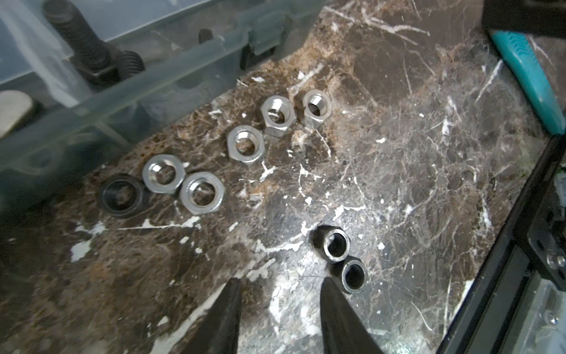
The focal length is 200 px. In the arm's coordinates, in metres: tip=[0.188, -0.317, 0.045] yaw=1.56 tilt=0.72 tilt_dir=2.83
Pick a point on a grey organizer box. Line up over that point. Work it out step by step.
Grey organizer box: pixel (264, 36)
Going straight down, the gripper lands at: (264, 272)
Error right in the picture ≈ -0.010 m
Error up in the picture ≈ 0.123 m
Picture right, in the arm's axes = (cos(yaw), sin(yaw)) = (cos(1.56), sin(1.56)) = (0.011, 1.000)
Picture up, in the arm's axes = (-sin(yaw), cos(yaw)) = (-1.000, 0.011)
Move = error right · picture right + error up · picture up = -0.010 · (0.011, 1.000) + 0.123 · (-1.000, 0.011) = (-0.123, -0.009) m
New position = tip + move = (0.188, -0.317) + (-0.123, -0.009) = (0.065, -0.326) m
Length of the move = √((-0.123)² + (-0.009)²) = 0.123 m
Lined up before moving (within 0.02 m)? 0.123 ≥ 0.02, so no
